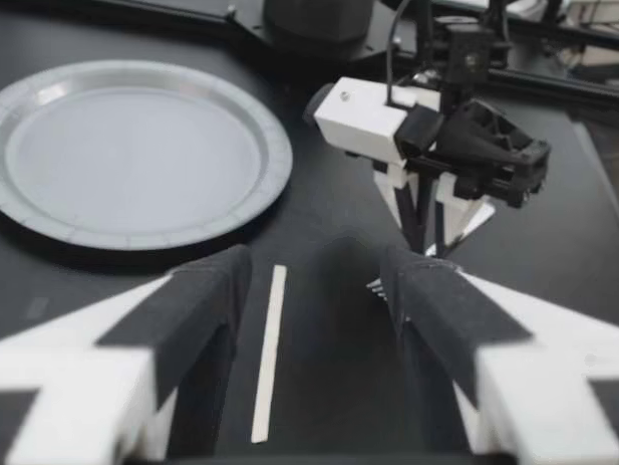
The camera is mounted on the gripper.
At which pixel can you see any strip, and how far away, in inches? [270, 355], 16.7 inches
